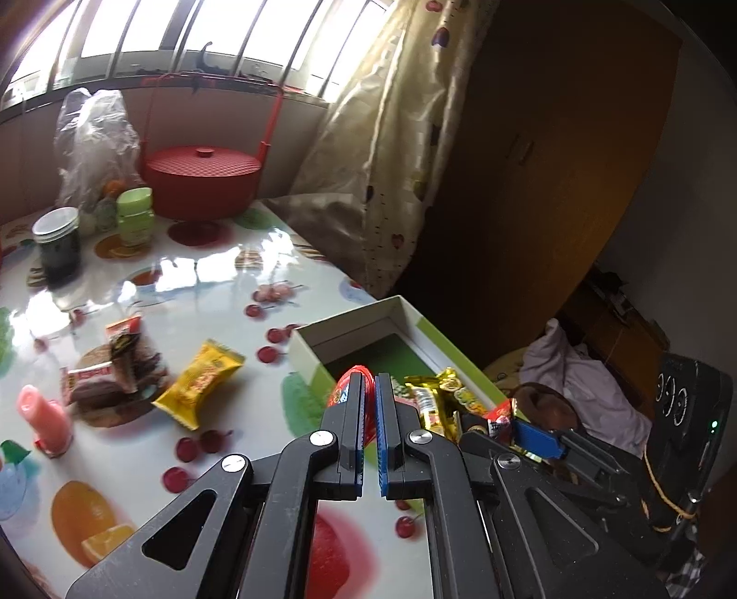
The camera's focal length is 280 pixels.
**Question:** Estimate the distance between the camera and the spot at (602, 307).
[a] 93.2 centimeters [b] 56.8 centimeters [c] 34.6 centimeters [d] 152.9 centimeters
**Answer:** [a] 93.2 centimeters

**Question:** Of the spot at (166, 184) and the spot at (249, 490), which sits deeper in the scene?
[a] the spot at (166, 184) [b] the spot at (249, 490)
**Answer:** [a] the spot at (166, 184)

**Question:** Is the spot at (327, 77) more remote from the camera than the spot at (484, 446)?
[a] No [b] Yes
**Answer:** [b] Yes

**Question:** The spot at (183, 245) — depth?
[a] 14.9 centimeters [b] 130.3 centimeters [c] 30.7 centimeters [d] 63.3 centimeters
**Answer:** [c] 30.7 centimeters

**Question:** In this picture, how far from the camera is the spot at (260, 319)?
[a] 27.1 centimeters [b] 11.5 centimeters [c] 17.6 centimeters
**Answer:** [a] 27.1 centimeters

